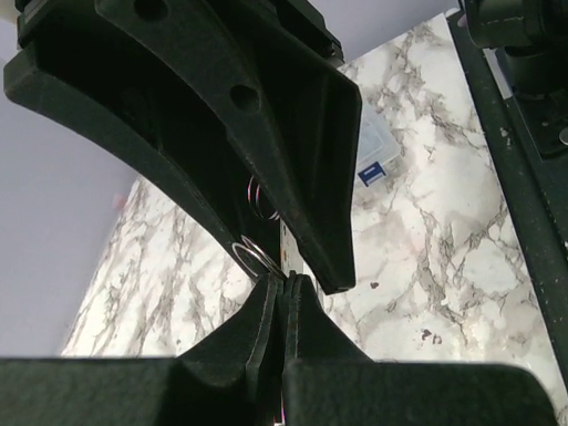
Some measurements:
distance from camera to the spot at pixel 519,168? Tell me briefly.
418 mm, roughly.
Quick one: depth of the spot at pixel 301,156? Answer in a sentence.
Its depth is about 156 mm.
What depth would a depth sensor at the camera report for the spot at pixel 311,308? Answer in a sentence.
The camera is 108 mm from the spot at pixel 311,308.
